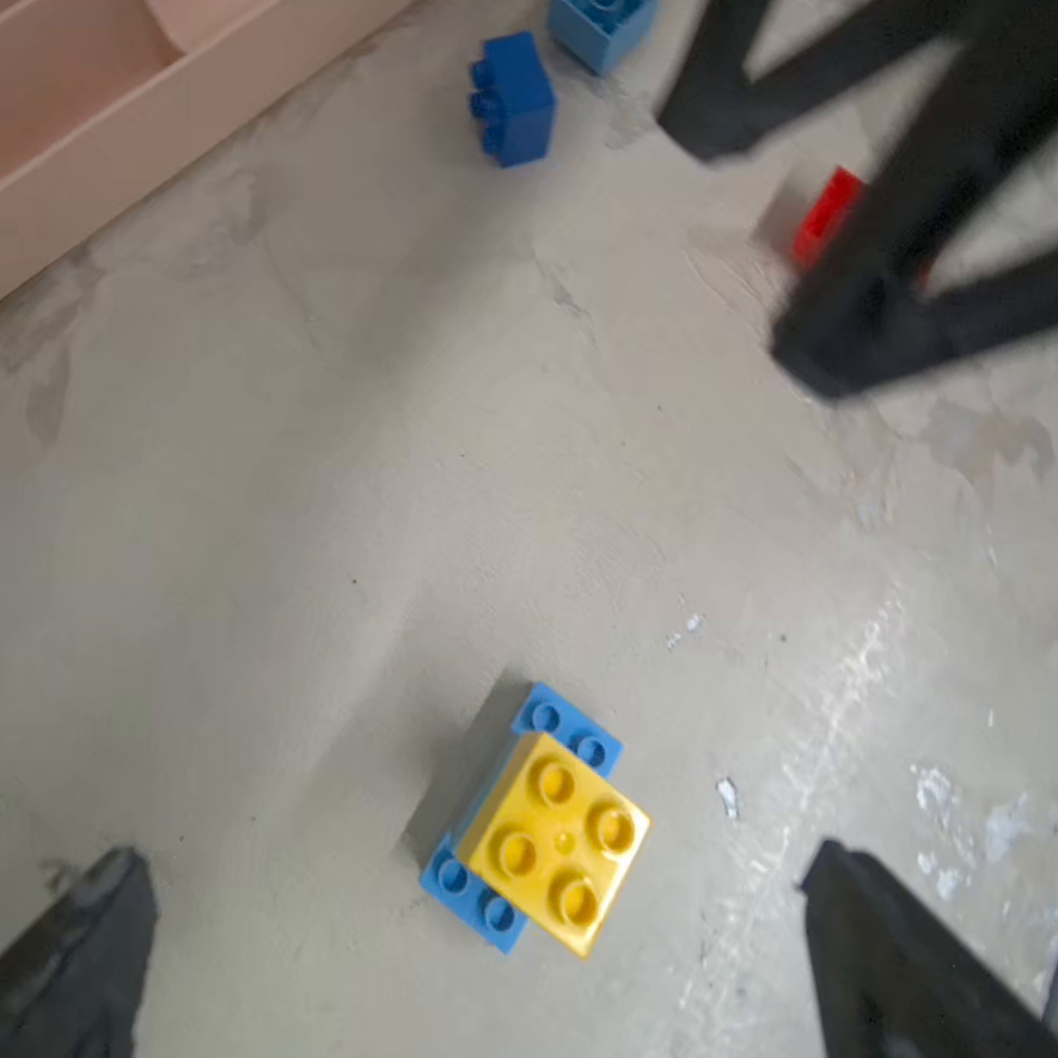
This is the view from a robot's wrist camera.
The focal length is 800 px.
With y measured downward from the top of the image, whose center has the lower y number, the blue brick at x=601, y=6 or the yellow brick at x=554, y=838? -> The blue brick.
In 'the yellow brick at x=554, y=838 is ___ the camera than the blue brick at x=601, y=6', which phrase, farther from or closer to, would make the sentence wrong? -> Farther from.
